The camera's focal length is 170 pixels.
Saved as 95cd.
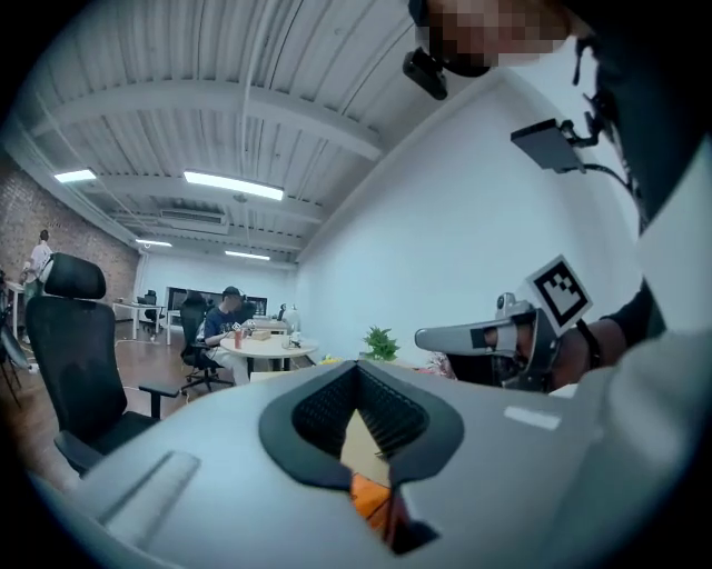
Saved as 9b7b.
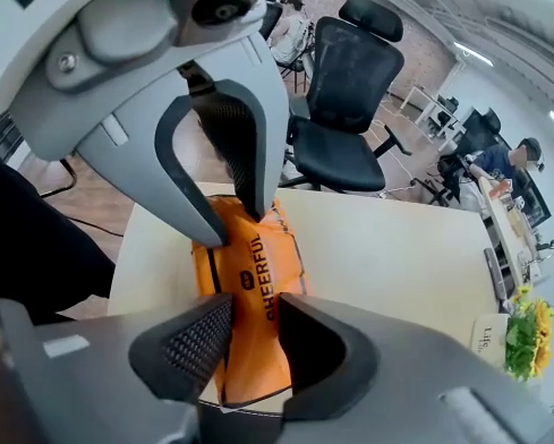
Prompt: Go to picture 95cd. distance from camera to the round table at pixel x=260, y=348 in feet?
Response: 4 feet

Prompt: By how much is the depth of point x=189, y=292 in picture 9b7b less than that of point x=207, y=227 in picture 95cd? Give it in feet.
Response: 9 feet

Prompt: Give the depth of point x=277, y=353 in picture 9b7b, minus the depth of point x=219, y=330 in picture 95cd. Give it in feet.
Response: -5 feet

